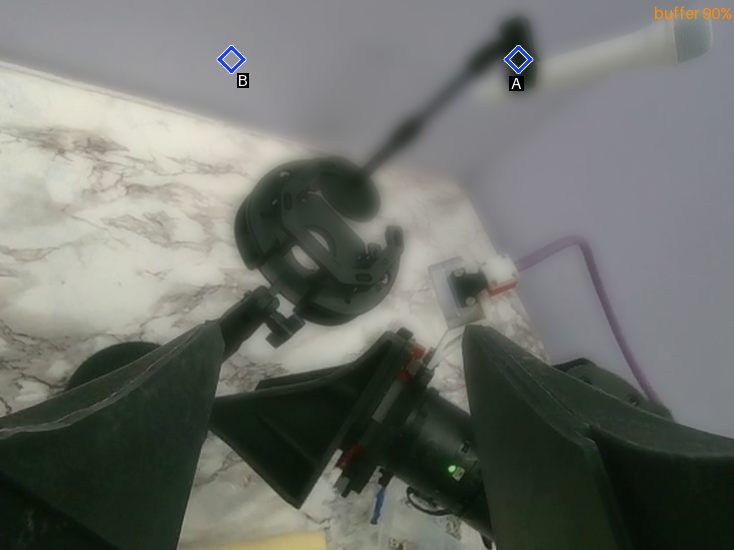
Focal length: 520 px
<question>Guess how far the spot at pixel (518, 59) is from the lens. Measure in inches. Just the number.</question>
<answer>22.0</answer>
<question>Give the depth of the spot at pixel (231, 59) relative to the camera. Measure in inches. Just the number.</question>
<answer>23.0</answer>
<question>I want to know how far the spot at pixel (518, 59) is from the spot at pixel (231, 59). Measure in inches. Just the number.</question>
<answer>12.6</answer>
